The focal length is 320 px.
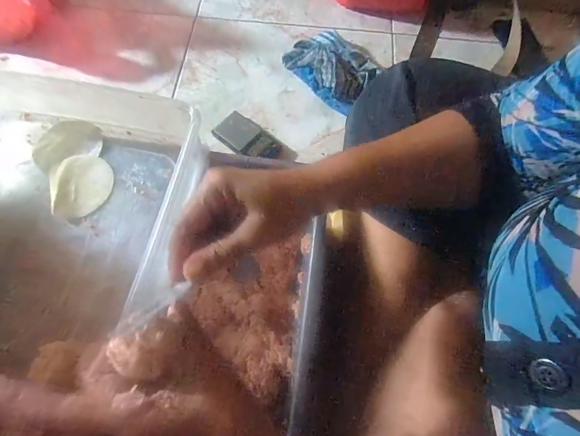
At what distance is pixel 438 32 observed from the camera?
2.138ft

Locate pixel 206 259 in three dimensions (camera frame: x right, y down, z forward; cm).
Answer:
(-5.7, 2.8, 21.7)

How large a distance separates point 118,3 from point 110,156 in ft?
1.55

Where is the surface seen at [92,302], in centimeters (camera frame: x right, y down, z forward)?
(-19.4, 8.3, 31.4)

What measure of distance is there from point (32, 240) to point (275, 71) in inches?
18.22

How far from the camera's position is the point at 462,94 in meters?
0.33

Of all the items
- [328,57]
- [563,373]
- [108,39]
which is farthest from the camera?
[108,39]

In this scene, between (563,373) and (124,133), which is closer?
(563,373)

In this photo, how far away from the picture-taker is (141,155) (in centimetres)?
37.4

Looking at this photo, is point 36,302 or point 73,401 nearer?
point 73,401

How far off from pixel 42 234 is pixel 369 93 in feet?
1.34

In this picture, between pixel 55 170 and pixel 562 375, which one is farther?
pixel 55 170

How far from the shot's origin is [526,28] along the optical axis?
2.114 feet

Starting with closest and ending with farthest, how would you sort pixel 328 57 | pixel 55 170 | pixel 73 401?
1. pixel 73 401
2. pixel 55 170
3. pixel 328 57

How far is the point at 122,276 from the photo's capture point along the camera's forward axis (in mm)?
325

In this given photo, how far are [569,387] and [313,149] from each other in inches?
16.99

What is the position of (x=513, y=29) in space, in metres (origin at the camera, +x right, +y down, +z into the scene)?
(0.446, -0.376, 0.639)

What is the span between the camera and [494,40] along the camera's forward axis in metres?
0.64

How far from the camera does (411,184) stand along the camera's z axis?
30.3cm

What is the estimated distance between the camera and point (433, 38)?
64.9cm

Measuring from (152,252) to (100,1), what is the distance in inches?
23.34

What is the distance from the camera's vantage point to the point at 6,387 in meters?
0.16

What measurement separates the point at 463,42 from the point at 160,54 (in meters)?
0.60
